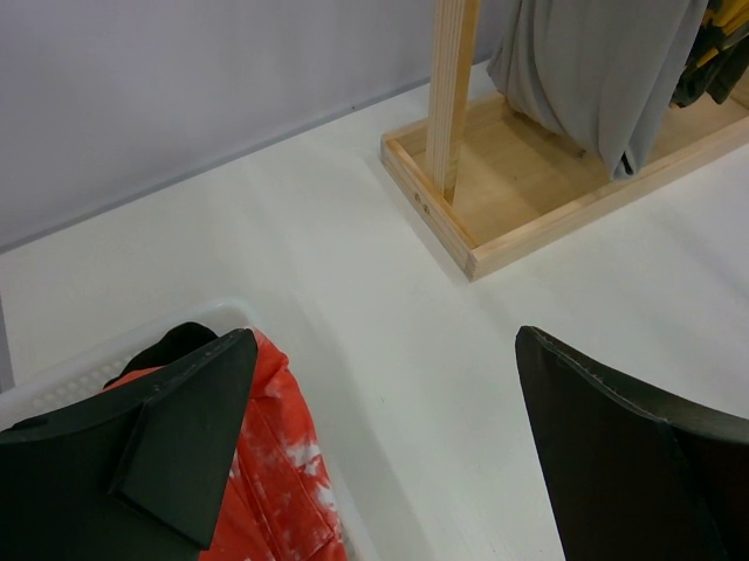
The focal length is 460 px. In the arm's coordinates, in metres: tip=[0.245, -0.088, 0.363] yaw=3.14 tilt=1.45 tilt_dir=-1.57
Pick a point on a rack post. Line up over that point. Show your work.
Rack post: pixel (449, 94)
Going straight down, the gripper lands at: (399, 498)
Offset right in the image: about 0.058 m
Offset up in the image: about 0.337 m
Image right, in the arm's axes = (cos(yaw), sin(yaw)) = (cos(3.14), sin(3.14)) = (-1.000, 0.002)
Image up, in the arm's axes = (-sin(yaw), cos(yaw)) = (-0.002, -1.000)
Move = offset right * image right + offset up * image up = 0.058 * (-1.000, 0.002) + 0.337 * (-0.002, -1.000) = (-0.059, -0.337) m
New position = tip + move = (0.245, -0.088) + (-0.059, -0.337) = (0.186, -0.425) m
Length of the move = sqrt((-0.059)^2 + (-0.337)^2) = 0.342 m
Lined up before moving (within 0.02 m)? 0.342 >= 0.02, so no
